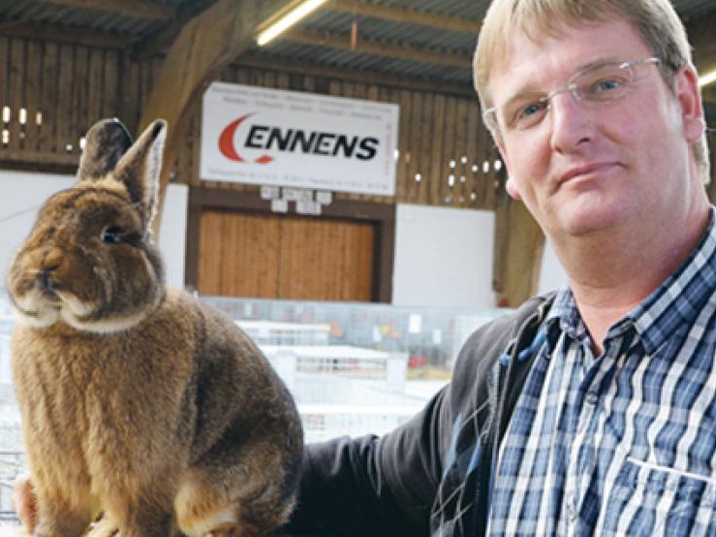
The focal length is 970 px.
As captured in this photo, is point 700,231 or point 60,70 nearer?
point 700,231

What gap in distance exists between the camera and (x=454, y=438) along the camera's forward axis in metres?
1.28

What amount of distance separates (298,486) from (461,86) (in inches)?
423

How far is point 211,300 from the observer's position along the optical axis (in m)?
5.84

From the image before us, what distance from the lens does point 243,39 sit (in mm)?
7820

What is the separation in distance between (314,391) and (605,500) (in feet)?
6.76

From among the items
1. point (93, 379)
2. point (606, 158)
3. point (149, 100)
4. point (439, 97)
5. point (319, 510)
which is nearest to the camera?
point (93, 379)

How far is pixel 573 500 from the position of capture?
109 cm

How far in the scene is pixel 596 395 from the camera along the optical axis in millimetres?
1126

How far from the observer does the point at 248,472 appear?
944 millimetres

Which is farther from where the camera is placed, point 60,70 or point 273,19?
point 60,70

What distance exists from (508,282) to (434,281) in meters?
0.87

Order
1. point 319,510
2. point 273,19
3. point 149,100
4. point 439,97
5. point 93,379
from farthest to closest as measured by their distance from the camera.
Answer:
1. point 439,97
2. point 149,100
3. point 273,19
4. point 319,510
5. point 93,379

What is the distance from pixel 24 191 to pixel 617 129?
30.2ft

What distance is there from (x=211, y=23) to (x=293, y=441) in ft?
25.4

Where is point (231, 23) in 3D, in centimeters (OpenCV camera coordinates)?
(-104, -201, 797)

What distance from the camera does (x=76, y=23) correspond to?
31.4 feet

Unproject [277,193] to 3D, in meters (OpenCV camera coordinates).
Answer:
(-0.88, -0.82, 10.64)

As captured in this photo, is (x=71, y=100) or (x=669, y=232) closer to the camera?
(x=669, y=232)

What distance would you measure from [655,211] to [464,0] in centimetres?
780

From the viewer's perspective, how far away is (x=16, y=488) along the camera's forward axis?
0.95m

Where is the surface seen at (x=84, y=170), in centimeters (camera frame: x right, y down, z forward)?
(-24, -9, 85)

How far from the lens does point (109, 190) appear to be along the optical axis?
81 centimetres
